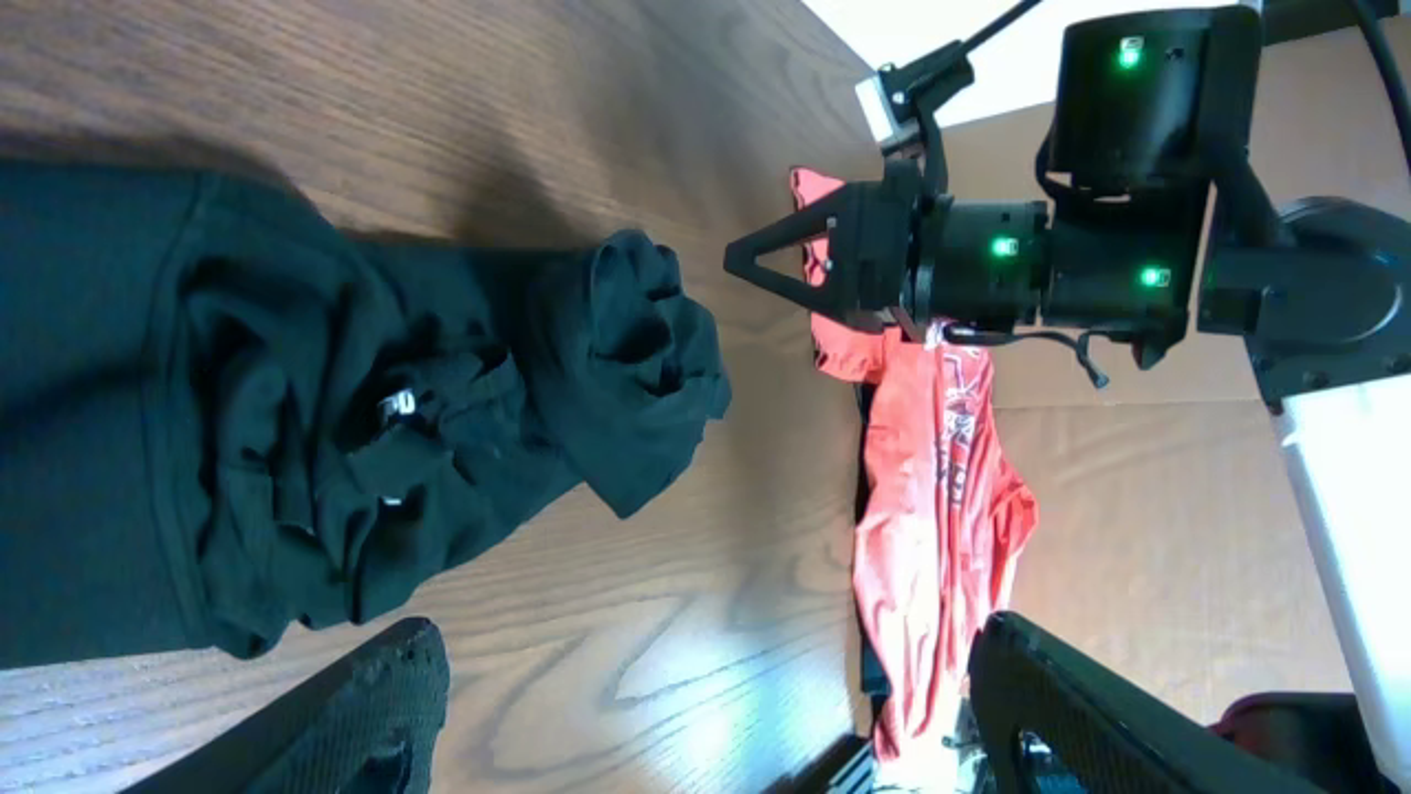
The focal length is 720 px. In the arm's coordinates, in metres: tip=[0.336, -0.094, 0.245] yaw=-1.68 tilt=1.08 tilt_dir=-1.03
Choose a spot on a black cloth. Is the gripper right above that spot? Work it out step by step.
Black cloth: at (228, 506)
Where the gripper would land: (101, 544)
Offset right in the image: about 0.031 m
Offset up in the image: about 0.010 m
Image right, in the arm's axes = (cos(yaw), sin(yaw)) = (cos(-1.68), sin(-1.68)) = (-0.109, -0.994)
Image up, in the arm's axes = (-sin(yaw), cos(yaw)) = (0.994, -0.109)
Move = offset right * image right + offset up * image up = 0.031 * (-0.109, -0.994) + 0.010 * (0.994, -0.109) = (0.007, -0.032) m
Target = tip + move = (0.336, -0.094) + (0.007, -0.032) = (0.343, -0.126) m
Distance to move = sqrt(0.007^2 + (-0.032)^2) = 0.033 m
Lined up (within 0.02 m)? 0.033 >= 0.02, so no
